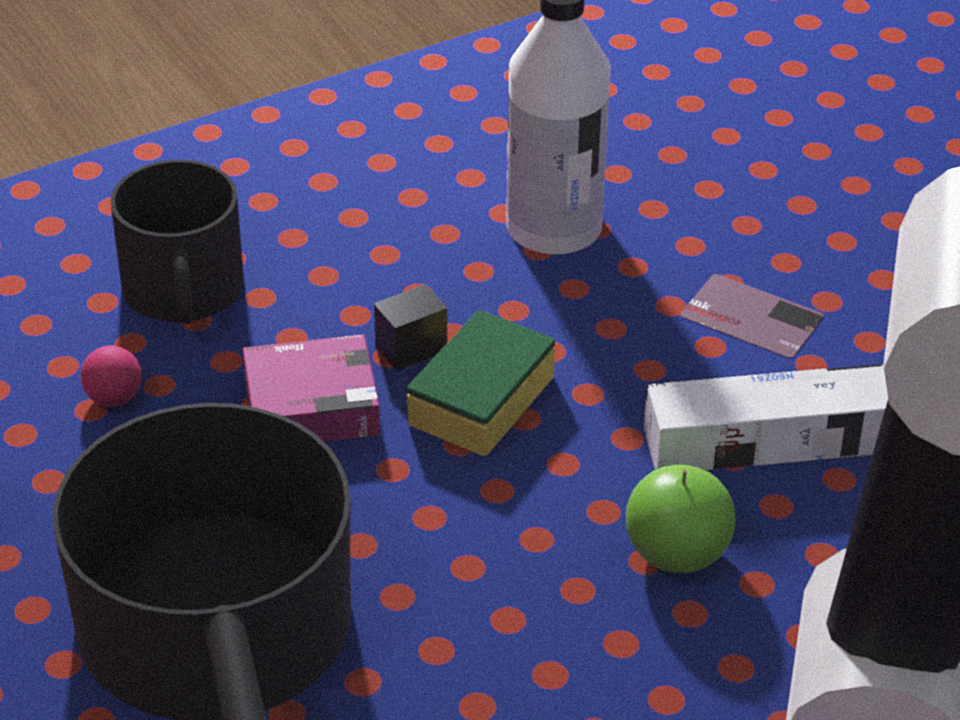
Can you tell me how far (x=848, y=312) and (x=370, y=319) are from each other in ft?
1.09

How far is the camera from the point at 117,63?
11.310ft

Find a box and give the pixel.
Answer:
(316, 385)

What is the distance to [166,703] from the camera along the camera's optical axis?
4.241ft

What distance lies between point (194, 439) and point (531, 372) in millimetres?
236

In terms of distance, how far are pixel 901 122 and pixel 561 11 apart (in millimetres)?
362

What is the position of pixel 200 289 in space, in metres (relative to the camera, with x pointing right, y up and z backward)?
(-0.191, 0.048, -1.548)

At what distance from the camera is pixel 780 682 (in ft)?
4.35

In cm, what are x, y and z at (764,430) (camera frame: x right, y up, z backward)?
(18.1, -4.5, -144.0)

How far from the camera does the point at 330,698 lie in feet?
4.31

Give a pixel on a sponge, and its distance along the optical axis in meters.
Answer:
(481, 382), 1.468 meters

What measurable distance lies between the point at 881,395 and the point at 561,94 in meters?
0.30

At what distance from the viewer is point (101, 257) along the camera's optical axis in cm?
161.5

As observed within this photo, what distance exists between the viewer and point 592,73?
1.53m

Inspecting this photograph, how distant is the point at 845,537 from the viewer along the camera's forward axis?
1.41 m

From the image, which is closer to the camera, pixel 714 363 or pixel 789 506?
pixel 789 506

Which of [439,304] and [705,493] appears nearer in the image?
[705,493]

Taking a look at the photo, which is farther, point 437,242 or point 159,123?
point 159,123

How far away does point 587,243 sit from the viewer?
1.63 m
